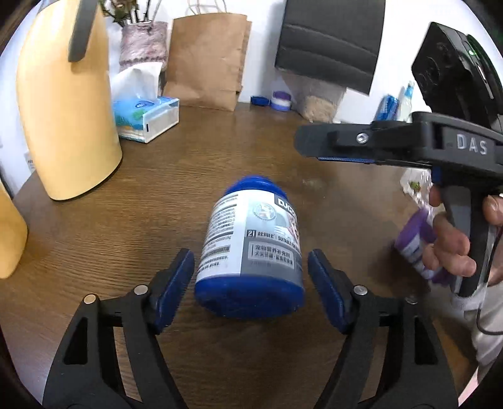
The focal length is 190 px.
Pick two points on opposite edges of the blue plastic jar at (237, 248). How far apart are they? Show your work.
Physical span ≈ 5.6 cm
Edges: (202, 251), (299, 243)
Span in the image = sqrt((299 - 202)^2 + (251 - 243)^2) = 97 px
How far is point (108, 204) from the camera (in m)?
0.18
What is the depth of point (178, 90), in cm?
42.1
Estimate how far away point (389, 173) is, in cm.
34.4
